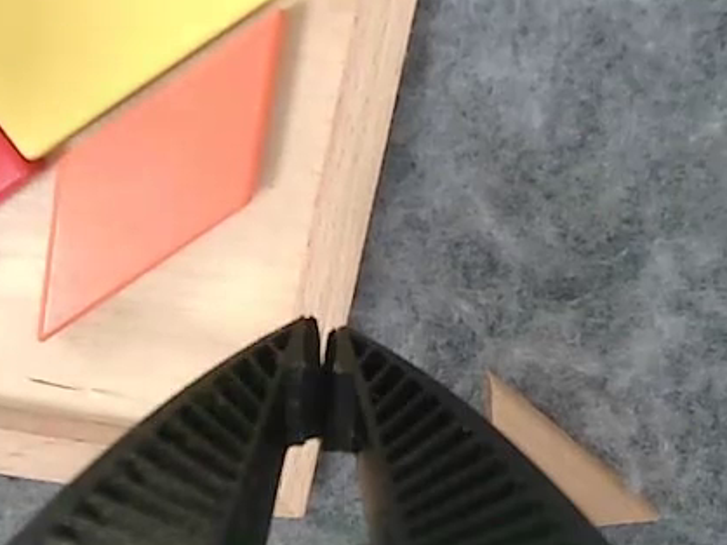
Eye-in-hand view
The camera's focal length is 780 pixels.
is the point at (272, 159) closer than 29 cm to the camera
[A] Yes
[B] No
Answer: A
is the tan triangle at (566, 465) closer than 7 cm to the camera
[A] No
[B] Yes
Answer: A
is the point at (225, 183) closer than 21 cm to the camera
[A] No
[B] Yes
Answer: B
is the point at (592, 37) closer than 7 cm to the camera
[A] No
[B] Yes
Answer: A
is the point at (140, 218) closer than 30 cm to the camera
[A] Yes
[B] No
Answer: A
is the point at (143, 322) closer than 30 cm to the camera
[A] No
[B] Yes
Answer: B
